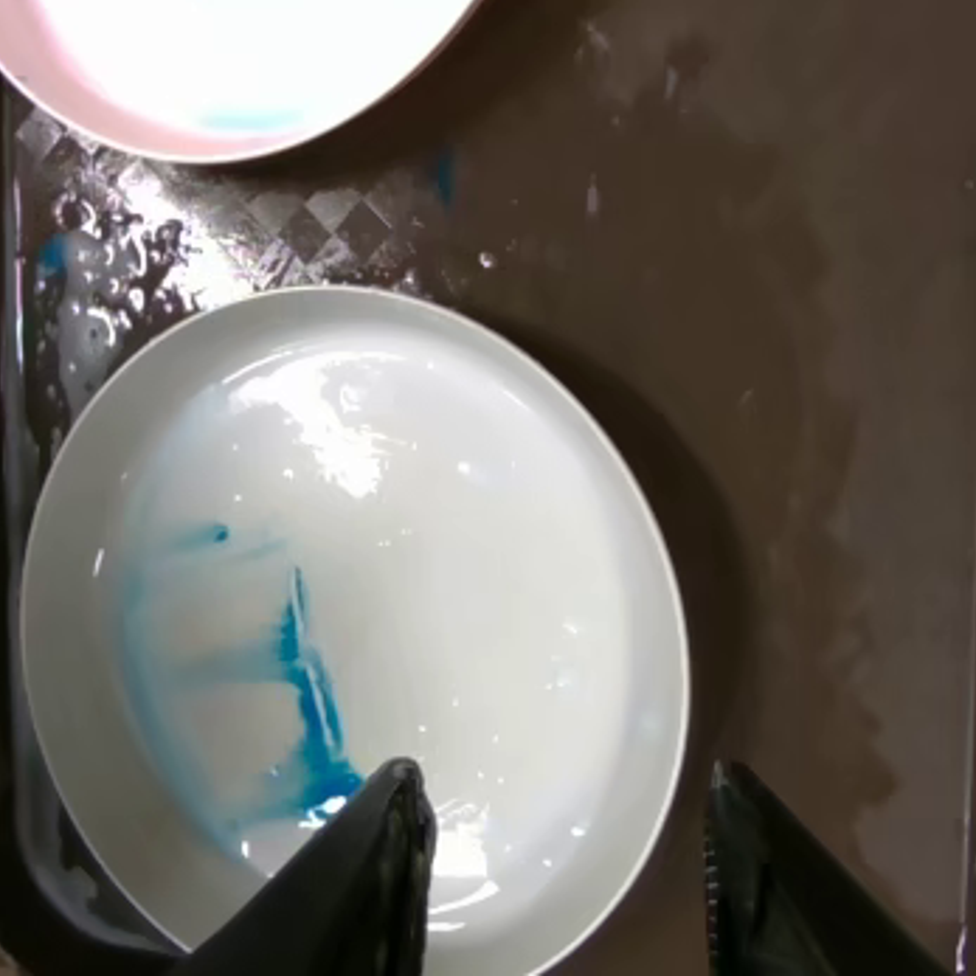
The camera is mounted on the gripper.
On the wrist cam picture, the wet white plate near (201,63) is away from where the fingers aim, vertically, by 6.8 cm up.
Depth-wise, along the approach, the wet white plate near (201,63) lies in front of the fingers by 19.9 cm.
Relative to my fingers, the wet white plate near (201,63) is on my left.
